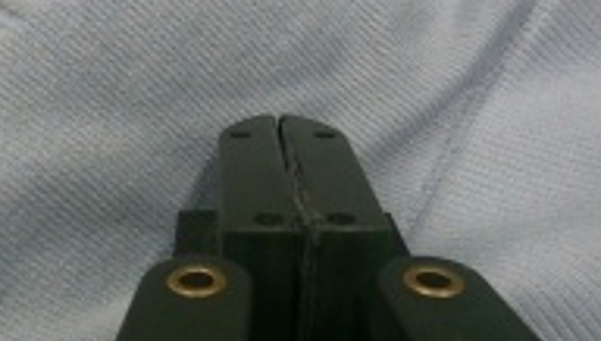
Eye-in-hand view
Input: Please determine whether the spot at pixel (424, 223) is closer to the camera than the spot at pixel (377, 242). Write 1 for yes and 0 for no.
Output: 0
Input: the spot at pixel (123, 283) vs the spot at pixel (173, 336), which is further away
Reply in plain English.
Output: the spot at pixel (123, 283)
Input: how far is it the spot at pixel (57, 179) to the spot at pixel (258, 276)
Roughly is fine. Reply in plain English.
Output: Estimated: 3 centimetres.
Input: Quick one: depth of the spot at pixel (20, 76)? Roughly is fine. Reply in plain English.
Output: Roughly 9 centimetres from the viewpoint.
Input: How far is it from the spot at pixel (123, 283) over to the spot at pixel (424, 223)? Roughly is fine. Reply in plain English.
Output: Close to 5 centimetres.
